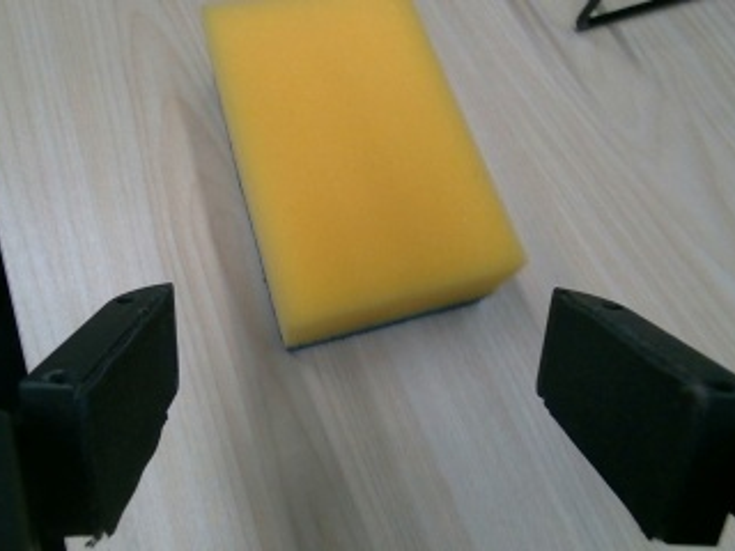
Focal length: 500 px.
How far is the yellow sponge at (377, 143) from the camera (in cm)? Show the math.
Real size ≈ 6.8 cm
Edge pixels: (242, 179), (462, 121)
Apparent size = √((462 - 242)² + (179 - 121)²) = 228 px
Distance from the camera = focal length · real size / apparent size = 500 · 6.8 / 228 = 14.9 cm
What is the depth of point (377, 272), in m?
0.13
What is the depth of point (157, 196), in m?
0.17
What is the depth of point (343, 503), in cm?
14.6
